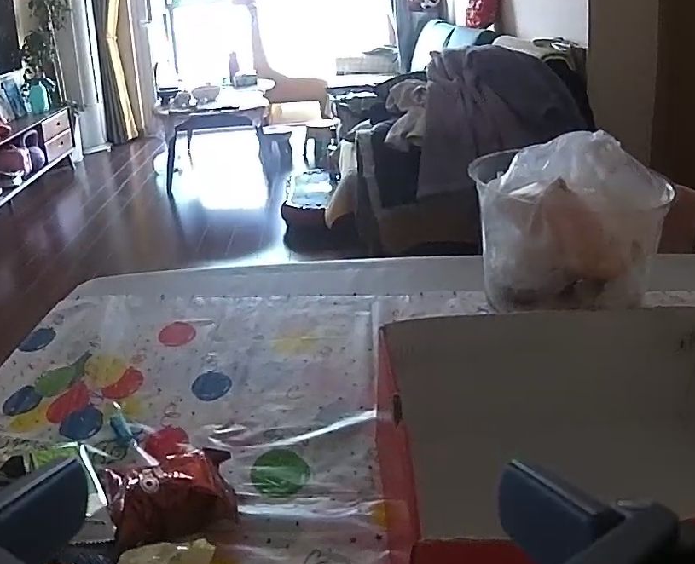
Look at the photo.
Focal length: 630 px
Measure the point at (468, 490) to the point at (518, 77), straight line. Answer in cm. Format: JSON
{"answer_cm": 184.6}
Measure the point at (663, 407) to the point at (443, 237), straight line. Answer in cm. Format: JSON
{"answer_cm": 174.0}
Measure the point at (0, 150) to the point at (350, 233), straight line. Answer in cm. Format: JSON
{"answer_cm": 235.4}
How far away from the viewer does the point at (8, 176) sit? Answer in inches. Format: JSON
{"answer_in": 132.8}
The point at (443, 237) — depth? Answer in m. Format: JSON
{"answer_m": 2.212}
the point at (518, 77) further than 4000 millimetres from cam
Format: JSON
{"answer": false}
